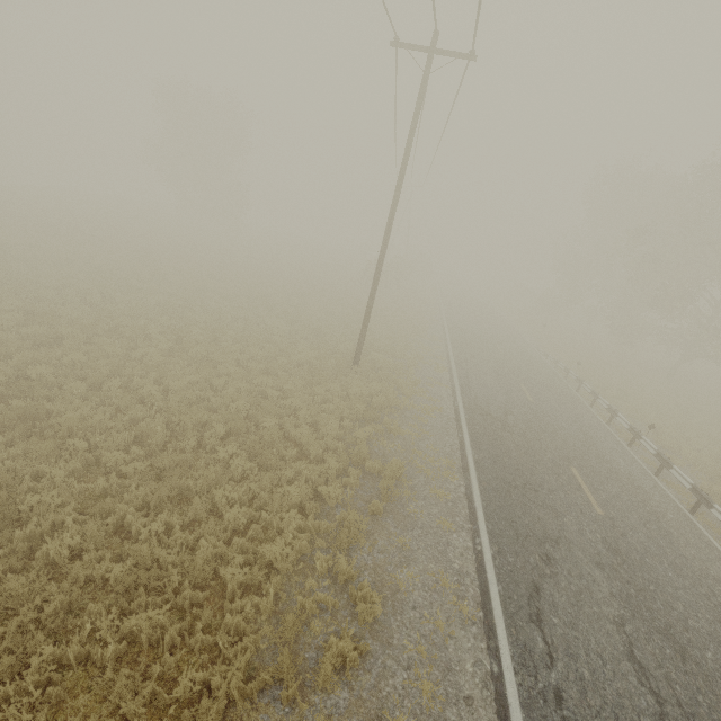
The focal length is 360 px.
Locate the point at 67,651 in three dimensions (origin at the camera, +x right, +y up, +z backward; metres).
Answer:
(-3.95, -3.92, -4.85)

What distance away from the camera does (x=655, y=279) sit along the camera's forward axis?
29.5 metres

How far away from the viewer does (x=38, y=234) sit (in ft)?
74.2

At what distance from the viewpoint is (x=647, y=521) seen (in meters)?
10.5

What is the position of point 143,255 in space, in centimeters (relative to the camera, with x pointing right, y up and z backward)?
(-1443, 701, -2398)

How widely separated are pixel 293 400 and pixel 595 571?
8960 millimetres

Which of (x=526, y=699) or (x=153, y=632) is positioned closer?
(x=153, y=632)

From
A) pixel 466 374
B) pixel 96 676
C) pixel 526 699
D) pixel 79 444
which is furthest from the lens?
pixel 466 374

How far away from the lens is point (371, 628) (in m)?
6.13

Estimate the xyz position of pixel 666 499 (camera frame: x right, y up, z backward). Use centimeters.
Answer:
(1021, -465, -1204)

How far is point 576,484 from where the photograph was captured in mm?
11312

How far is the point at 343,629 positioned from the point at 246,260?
101 ft

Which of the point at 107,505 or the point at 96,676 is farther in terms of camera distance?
the point at 107,505

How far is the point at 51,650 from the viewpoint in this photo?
15.8ft

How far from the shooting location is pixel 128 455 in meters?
8.23

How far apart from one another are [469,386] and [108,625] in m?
15.0

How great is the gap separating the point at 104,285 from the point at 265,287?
993 centimetres

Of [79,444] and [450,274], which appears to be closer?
[79,444]

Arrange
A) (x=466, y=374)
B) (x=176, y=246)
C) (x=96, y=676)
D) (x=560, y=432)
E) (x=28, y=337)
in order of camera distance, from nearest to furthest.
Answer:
1. (x=96, y=676)
2. (x=28, y=337)
3. (x=560, y=432)
4. (x=466, y=374)
5. (x=176, y=246)

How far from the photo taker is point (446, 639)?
20.3 ft

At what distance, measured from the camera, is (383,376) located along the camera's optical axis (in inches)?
621

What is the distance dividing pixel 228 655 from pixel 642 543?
10.3m
